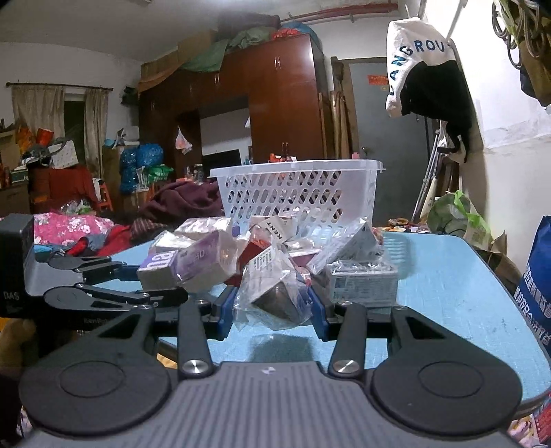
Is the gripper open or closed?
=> No gripper fingers or jaws can be made out clearly, so I can't tell whether it is open or closed.
Compare the depth of the point at (356,119) and the point at (196,171). Which is farther? Tell me briefly.
=> The more distant is the point at (196,171).
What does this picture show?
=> It shows a black game controller in front of a pile of boxes and crumpled packages on a light blue surface, in a cluttered room.
Between the spot at (158,269) and the point at (238,116), which is nearer the lens? Tell me briefly.
=> The spot at (158,269) is the nearer one.
How far does the camera sit from the point at (451,268)? Tell me briefly.
=> It's 0.9 ft away.
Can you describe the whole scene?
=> A black game controller with two thumbsticks sits in the foreground, with a black camera-like device to its left. Behind it, a light blue surface holds a heap of boxes and crumpled packages in front of a large white container. The background is a cluttered room with a tall brown wooden cabinet, curtains, piles of cloth and items hanging on the white walls.
I need the actual distance from the spot at (158,269) to the point at (196,171), not the on-screen one. Tell me briefly.
=> Just about 11.3 ft.
